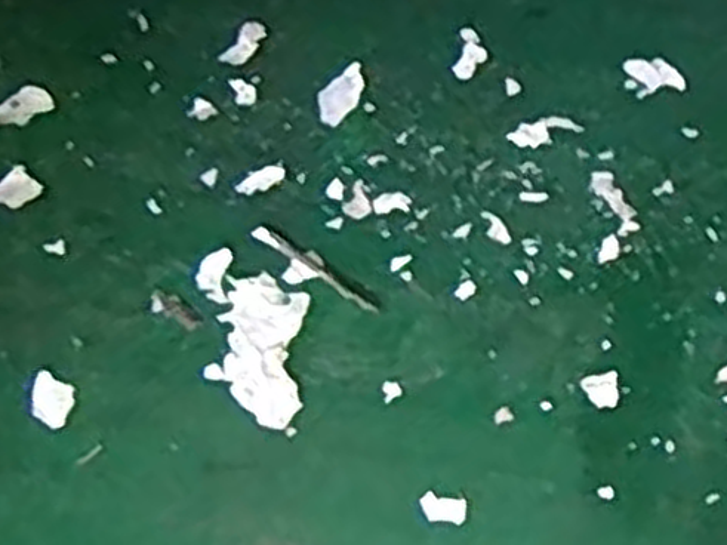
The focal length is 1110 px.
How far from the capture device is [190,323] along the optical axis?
2.333 ft

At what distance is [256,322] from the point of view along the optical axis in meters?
0.710

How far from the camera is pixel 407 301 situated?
0.711 meters

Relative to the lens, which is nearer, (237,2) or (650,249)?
(650,249)

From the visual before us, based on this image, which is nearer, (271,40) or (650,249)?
(650,249)

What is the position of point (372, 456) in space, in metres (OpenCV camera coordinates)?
(0.006, 0.108, 0.656)

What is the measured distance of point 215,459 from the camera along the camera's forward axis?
0.662 m

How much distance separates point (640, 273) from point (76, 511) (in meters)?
0.375

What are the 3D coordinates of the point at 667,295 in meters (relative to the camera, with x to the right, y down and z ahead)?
(0.196, 0.015, 0.705)

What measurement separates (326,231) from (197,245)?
8.5 centimetres

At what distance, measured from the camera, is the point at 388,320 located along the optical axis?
706mm

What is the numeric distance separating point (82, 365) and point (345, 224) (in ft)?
0.624

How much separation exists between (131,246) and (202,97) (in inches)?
5.29

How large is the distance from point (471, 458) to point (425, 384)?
0.184 ft

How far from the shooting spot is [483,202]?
2.461 ft

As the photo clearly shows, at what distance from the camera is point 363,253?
73.5 cm

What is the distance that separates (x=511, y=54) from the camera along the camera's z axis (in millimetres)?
820

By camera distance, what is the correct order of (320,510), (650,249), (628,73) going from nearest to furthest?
(320,510) < (650,249) < (628,73)

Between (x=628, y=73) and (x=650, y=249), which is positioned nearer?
(x=650, y=249)

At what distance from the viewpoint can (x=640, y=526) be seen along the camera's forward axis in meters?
0.623

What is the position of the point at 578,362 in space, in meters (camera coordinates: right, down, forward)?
(0.133, 0.056, 0.682)

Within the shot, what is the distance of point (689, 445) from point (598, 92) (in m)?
0.277

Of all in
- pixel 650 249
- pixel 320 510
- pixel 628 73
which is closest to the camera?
pixel 320 510
